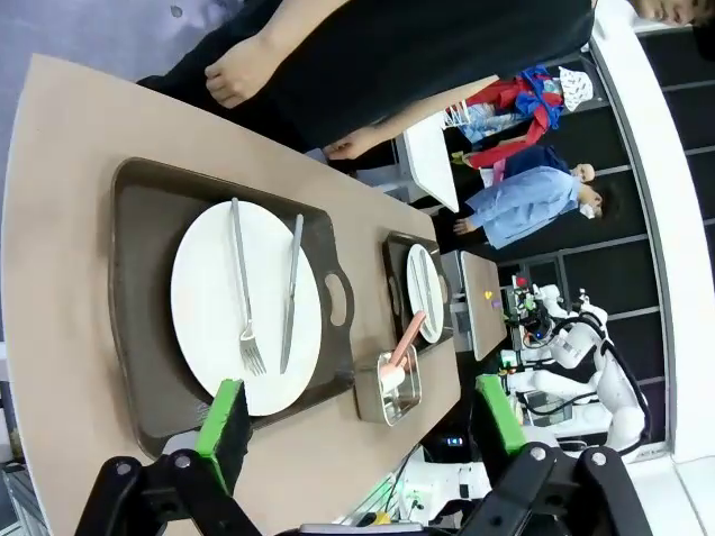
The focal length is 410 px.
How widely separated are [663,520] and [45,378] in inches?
175.99

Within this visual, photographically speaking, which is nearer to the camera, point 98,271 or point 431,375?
point 98,271

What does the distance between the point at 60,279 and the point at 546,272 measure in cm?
457.4

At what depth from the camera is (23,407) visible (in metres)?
0.23

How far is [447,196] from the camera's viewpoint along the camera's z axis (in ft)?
5.34

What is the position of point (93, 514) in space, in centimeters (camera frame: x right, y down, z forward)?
(-6.1, 5.7, 6.8)

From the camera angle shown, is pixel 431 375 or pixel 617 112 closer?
pixel 431 375

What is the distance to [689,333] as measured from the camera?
10.468 ft

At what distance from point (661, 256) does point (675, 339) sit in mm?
882

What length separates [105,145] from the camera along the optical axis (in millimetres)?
338

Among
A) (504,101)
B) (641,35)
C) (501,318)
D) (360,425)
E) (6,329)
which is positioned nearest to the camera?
(6,329)

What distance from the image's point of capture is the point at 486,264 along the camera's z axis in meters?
2.62

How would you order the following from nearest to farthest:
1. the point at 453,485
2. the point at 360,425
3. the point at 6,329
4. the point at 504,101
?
the point at 6,329
the point at 360,425
the point at 453,485
the point at 504,101

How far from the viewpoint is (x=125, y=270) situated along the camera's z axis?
0.34m

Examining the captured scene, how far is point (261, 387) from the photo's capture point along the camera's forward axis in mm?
470

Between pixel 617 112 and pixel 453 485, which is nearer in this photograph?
pixel 453 485

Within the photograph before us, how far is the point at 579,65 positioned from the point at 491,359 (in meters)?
3.52

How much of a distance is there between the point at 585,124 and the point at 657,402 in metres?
3.25

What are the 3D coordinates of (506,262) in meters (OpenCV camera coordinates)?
(1.682, -0.067, 4.410)

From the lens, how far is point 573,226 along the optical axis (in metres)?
4.00

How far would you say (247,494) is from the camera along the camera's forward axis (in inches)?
16.28

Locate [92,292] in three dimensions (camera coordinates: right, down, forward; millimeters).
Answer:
(-235, 21, 309)

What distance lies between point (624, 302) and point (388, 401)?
4.13 meters
